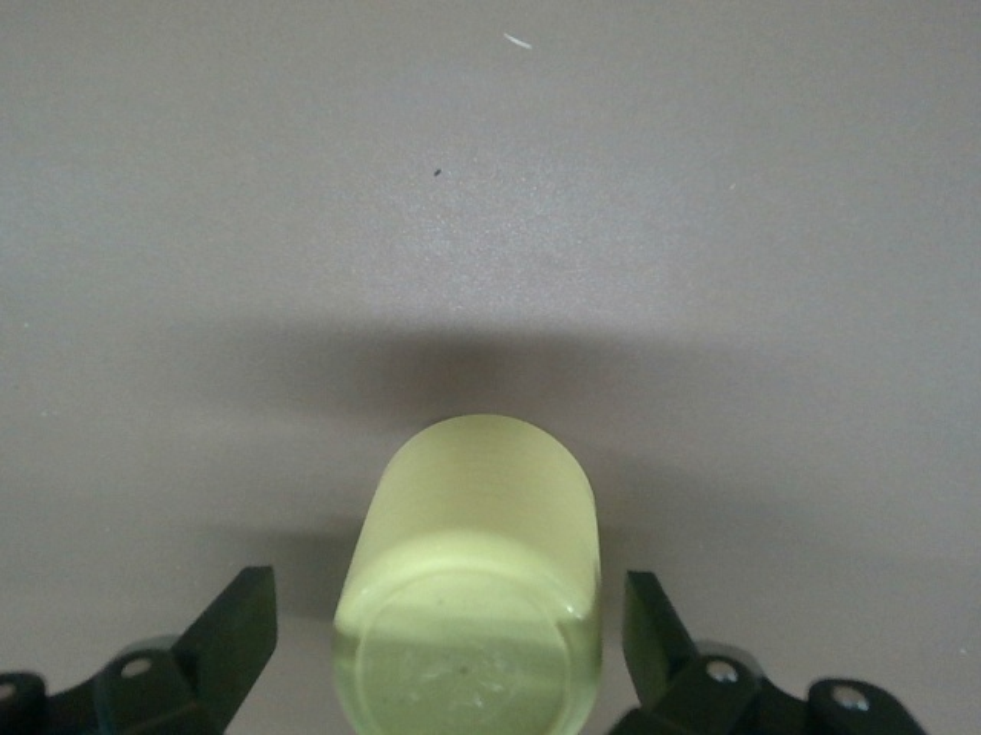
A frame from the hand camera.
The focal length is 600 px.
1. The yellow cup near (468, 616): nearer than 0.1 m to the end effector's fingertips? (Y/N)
Y
